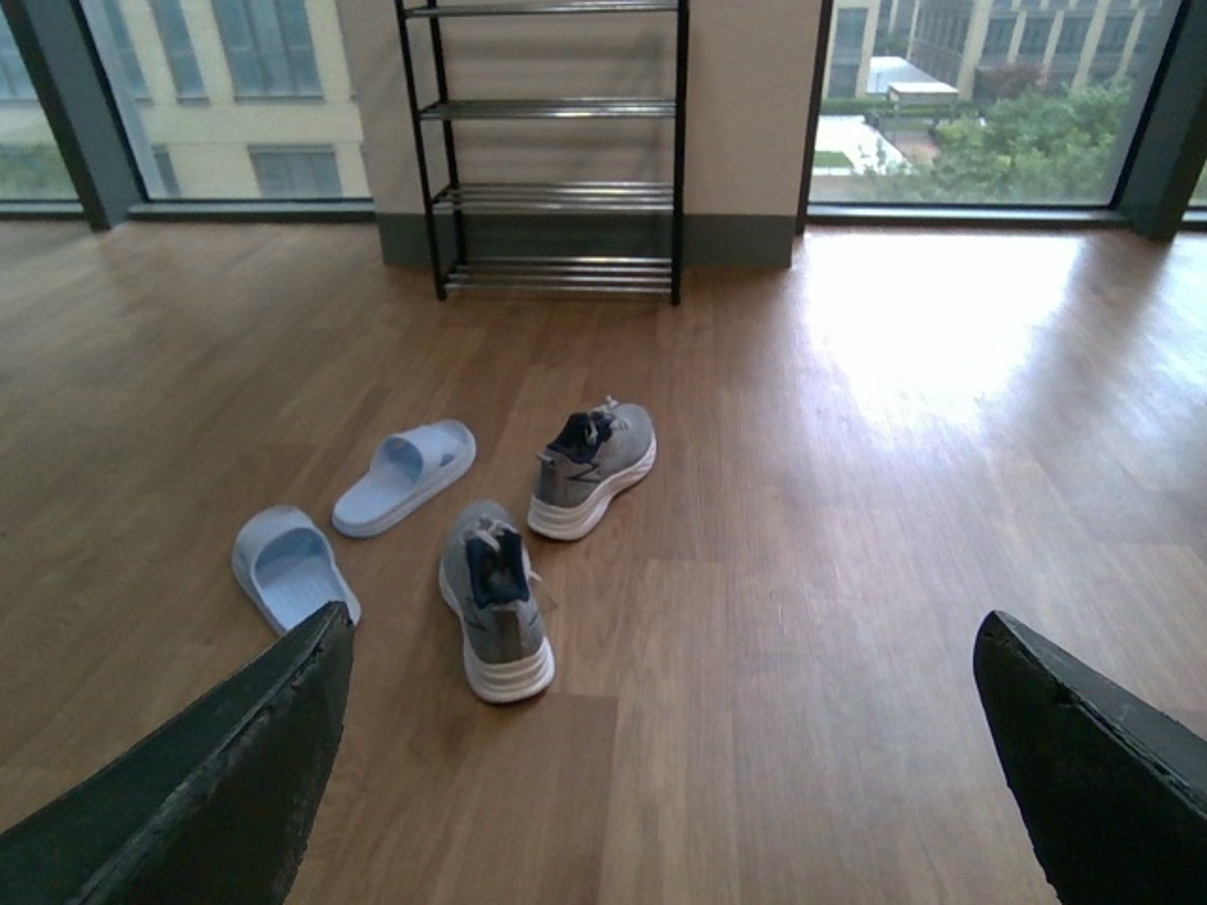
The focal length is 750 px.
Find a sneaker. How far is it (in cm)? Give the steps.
Location: (606, 447)
Edge pixels: (557, 438), (613, 494)
Size in the image = √((613 − 557)² + (494 − 438)²) = 79 px
Physical size ≈ 10.0 cm
Distance = focal length × physical size / size in the image = 750 × 10.0 / 79 = 94.9 cm
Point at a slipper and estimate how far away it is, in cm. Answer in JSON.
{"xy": [417, 462], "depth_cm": 97.8}
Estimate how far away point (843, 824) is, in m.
0.60
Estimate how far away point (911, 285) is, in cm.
160.4
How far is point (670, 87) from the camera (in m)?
1.47
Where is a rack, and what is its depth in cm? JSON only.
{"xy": [459, 202], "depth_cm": 164.4}
